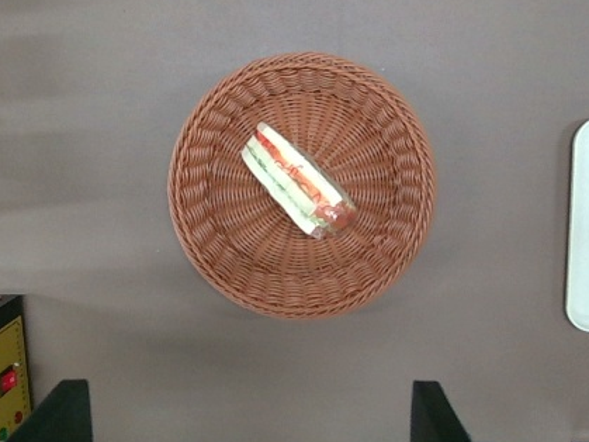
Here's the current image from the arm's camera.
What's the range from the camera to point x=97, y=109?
Roughly 60.4cm.

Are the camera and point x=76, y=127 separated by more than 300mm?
yes

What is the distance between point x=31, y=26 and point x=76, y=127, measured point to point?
Approximately 11.6cm.

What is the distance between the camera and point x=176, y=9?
Its depth is about 58.7cm.

